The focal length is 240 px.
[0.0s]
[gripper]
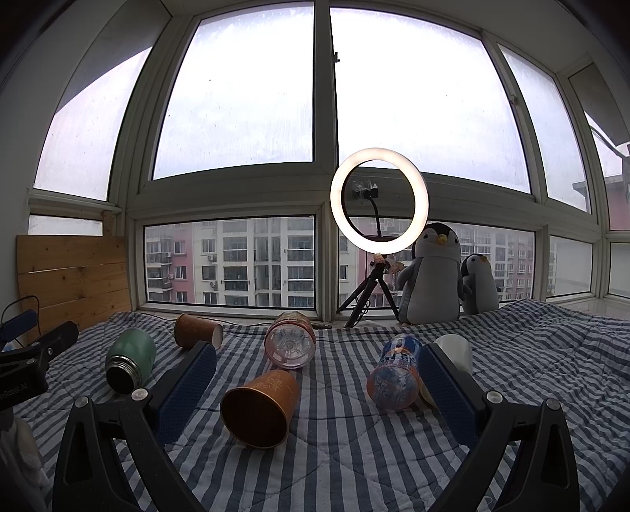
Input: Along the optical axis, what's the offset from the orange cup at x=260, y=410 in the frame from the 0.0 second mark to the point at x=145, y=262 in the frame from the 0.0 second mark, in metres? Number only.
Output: 0.516
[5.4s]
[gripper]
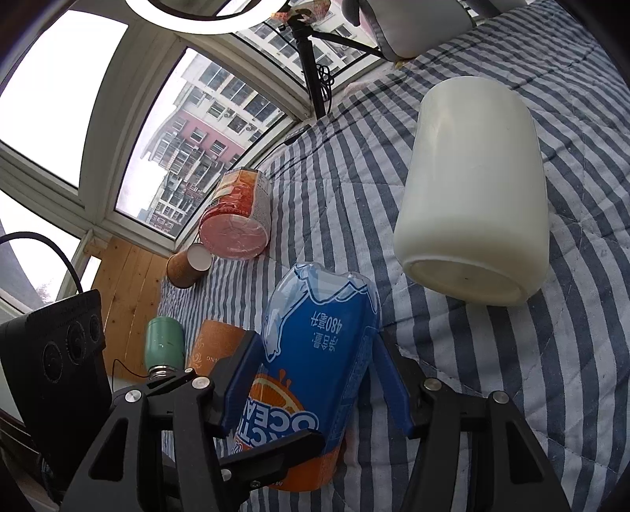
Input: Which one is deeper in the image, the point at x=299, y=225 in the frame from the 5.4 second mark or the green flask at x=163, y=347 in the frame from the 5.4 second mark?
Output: green flask at x=163, y=347 in the frame from the 5.4 second mark
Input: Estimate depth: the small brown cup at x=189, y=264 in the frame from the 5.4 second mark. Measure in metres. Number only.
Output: 0.372
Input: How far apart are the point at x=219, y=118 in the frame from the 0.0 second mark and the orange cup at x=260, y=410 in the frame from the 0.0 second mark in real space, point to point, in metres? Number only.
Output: 0.850
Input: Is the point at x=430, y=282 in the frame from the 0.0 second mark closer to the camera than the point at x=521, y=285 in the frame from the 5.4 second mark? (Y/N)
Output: N
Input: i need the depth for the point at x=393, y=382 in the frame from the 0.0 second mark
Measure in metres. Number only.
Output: 0.260
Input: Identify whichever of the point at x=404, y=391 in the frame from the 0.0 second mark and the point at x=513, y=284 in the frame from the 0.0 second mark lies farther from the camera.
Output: point at x=513, y=284 in the frame from the 0.0 second mark
